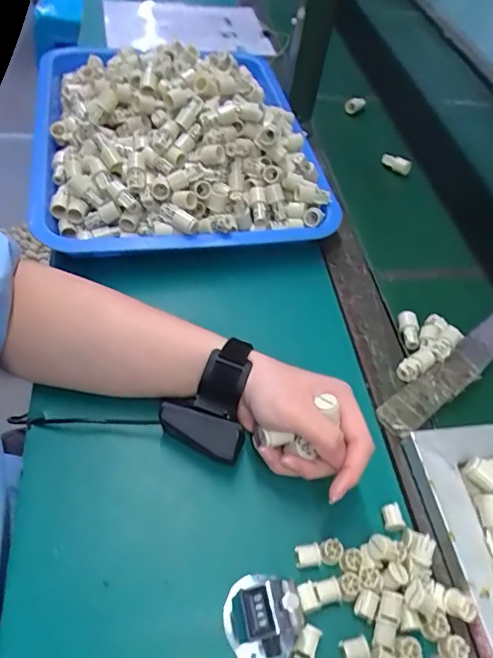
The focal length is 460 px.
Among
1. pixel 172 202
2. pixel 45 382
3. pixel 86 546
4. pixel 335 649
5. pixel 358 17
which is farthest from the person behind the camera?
pixel 358 17

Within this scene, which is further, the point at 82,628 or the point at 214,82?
the point at 214,82

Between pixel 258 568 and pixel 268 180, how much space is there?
0.395 metres

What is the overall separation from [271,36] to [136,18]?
284 mm

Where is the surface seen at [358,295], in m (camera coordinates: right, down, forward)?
(0.123, -0.037, 0.512)

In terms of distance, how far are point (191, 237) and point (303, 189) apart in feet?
0.490

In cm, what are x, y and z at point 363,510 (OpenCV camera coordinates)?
(9.3, 14.4, 36.9)

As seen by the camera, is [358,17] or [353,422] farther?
[358,17]

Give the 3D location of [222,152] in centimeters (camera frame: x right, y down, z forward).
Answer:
(-2.7, -19.6, 51.6)

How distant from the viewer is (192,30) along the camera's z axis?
916mm

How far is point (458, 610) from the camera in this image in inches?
12.61

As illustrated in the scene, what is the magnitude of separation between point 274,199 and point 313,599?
38.9 cm

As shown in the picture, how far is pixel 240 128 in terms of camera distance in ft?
1.768

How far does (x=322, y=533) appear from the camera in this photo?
1.165 feet

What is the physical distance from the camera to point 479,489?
365mm

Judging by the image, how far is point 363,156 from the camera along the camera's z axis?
962mm

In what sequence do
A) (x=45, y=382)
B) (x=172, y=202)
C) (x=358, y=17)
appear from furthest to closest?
(x=358, y=17), (x=172, y=202), (x=45, y=382)

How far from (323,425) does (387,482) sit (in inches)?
4.47

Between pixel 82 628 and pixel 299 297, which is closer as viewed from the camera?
pixel 82 628

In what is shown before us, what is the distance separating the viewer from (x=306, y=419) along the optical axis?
0.327 m

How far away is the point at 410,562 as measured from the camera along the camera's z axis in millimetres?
343

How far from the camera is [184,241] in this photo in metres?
0.481

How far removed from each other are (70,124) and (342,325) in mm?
416
